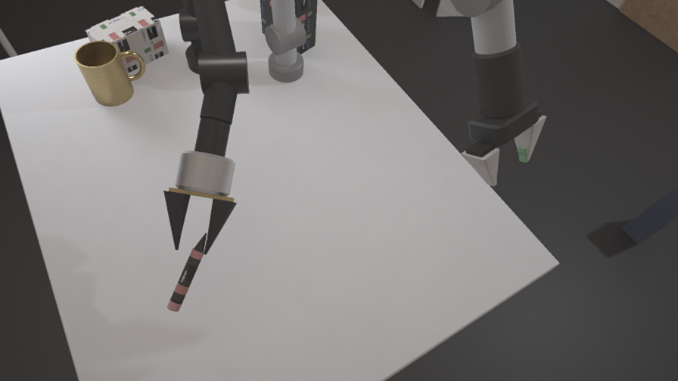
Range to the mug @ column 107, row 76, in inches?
Approx. 31 inches

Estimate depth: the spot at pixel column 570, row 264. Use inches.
Approx. 69 inches

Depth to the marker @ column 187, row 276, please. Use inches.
Approx. 24 inches

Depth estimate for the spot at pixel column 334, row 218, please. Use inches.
Approx. 30 inches

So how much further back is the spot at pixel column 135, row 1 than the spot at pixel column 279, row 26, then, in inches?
Approx. 62 inches

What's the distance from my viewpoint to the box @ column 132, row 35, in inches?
Approx. 34 inches

